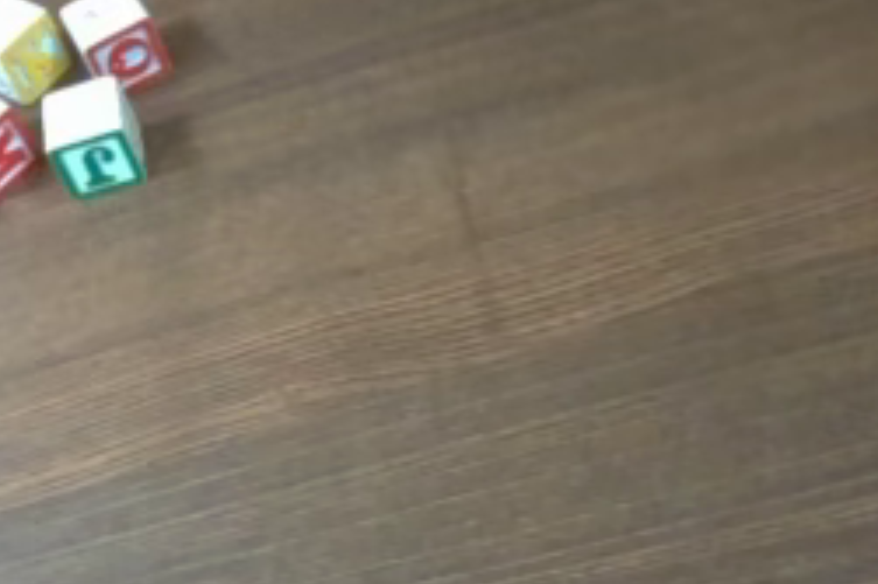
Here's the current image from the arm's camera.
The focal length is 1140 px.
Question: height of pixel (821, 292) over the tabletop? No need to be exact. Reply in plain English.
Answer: Pixel (821, 292) is 0 millimeters above the tabletop.

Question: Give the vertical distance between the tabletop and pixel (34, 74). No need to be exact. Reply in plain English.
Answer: Pixel (34, 74) is 17 millimeters above the tabletop.

